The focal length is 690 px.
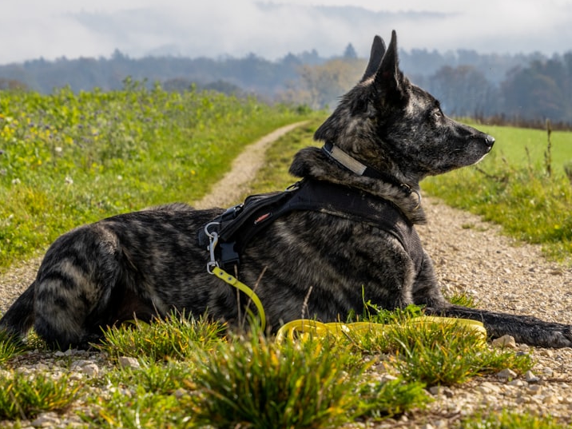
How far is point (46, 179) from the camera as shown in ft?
43.0

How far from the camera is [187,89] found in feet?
129

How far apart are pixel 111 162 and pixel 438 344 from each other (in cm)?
1362

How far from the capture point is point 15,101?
2341 centimetres

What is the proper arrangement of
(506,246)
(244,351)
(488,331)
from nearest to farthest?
(244,351) → (488,331) → (506,246)

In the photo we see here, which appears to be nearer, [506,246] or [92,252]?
[92,252]

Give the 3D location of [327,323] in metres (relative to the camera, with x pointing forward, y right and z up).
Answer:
(4.99, 0.30, -0.79)

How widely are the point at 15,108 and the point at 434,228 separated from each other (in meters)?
14.5

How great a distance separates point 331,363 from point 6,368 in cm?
262

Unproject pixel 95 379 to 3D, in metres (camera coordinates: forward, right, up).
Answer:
(4.15, -1.15, -0.99)

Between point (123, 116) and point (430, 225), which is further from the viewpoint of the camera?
point (123, 116)

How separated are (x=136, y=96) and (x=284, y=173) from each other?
14280mm

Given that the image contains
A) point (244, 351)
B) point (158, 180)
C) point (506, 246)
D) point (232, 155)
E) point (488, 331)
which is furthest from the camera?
point (232, 155)

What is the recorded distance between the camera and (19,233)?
9947 millimetres

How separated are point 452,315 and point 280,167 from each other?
14101 mm

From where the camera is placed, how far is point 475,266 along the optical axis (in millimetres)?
9122

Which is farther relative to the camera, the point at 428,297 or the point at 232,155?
the point at 232,155

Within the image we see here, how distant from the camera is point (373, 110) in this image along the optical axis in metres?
5.60

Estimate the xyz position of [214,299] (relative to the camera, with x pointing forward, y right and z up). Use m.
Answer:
(5.43, -0.56, -0.67)

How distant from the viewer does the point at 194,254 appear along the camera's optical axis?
554 cm

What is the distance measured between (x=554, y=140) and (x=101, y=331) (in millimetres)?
26288

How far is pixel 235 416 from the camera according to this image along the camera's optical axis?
3.07m

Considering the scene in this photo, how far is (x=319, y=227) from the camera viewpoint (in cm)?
532
